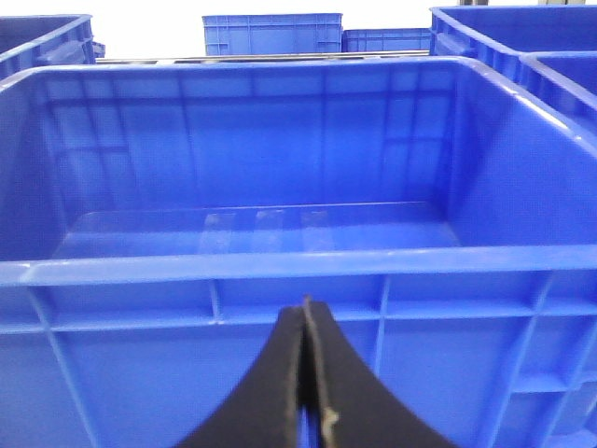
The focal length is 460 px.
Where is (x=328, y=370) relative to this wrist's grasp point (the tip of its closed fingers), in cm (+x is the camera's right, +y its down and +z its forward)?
(0.4, -0.4, -3.4)

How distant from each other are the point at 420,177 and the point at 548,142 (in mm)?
185

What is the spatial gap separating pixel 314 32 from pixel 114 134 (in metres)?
0.845

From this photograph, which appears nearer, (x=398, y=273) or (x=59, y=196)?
(x=398, y=273)

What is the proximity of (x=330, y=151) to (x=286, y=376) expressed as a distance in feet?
1.282

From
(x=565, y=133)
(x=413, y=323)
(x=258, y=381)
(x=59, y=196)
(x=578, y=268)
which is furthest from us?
(x=59, y=196)

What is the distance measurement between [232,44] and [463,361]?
43.82 inches

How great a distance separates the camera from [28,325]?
0.178 m

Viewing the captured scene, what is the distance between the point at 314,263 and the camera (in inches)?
6.62

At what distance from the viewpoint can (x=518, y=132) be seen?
327 millimetres

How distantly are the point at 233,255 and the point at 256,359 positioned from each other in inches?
3.38

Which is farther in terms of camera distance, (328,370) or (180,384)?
(180,384)

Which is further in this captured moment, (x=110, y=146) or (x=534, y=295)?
(x=110, y=146)

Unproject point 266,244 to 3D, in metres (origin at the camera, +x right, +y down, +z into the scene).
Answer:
(-0.034, 0.028, 0.438)

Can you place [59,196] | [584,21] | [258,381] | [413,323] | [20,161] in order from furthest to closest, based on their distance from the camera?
[584,21] > [59,196] > [20,161] > [413,323] > [258,381]

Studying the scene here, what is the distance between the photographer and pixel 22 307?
17.4 centimetres

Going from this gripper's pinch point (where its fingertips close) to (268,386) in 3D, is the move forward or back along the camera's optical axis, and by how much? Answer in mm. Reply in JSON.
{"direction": "back", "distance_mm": 39}

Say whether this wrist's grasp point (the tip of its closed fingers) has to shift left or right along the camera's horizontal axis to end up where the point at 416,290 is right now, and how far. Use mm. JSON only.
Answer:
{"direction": "right", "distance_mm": 44}

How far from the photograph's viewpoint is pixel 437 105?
0.437 meters

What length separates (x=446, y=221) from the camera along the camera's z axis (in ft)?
1.502

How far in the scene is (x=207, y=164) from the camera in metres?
0.464

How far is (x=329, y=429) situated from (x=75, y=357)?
161 mm

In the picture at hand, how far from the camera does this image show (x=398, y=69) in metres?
0.421

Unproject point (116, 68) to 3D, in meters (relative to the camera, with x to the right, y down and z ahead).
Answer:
(-0.169, -0.132, 0.418)

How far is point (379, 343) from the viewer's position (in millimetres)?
191

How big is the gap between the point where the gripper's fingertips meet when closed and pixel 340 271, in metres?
0.051

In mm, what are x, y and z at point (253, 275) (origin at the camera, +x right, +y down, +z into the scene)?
(-18, 22, 164)
